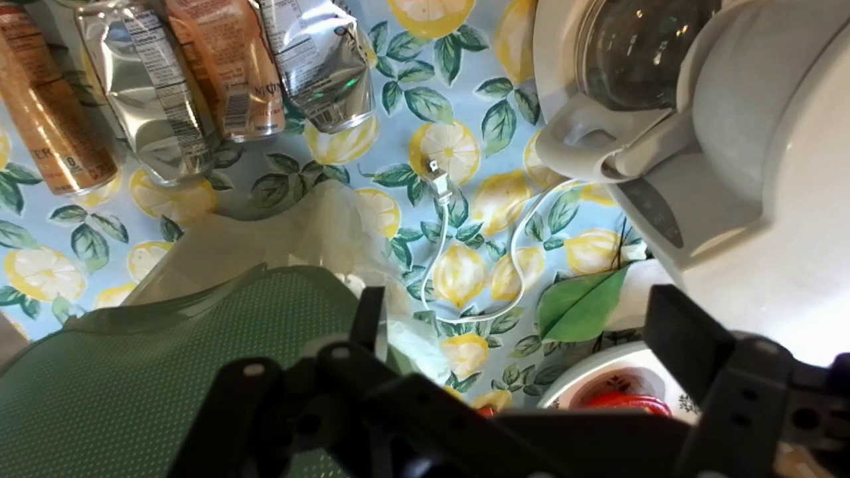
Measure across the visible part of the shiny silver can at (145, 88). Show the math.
Real size ≈ 6.7 cm
Edges: (110, 106), (184, 70)
Size in the image = √((184 − 110)² + (106 − 70)²) = 82 px
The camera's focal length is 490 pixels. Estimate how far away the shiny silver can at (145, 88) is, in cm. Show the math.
Depth = focal length × real size ÷ size in the image = 490 × 6.7 ÷ 82 = 40.0 cm
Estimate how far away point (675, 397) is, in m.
0.740
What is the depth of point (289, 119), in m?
0.487
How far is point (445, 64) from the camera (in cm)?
47.7
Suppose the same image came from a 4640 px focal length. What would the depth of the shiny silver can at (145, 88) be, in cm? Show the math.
Depth = focal length × real size ÷ size in the image = 4640 × 6.7 ÷ 82 = 379.1 cm
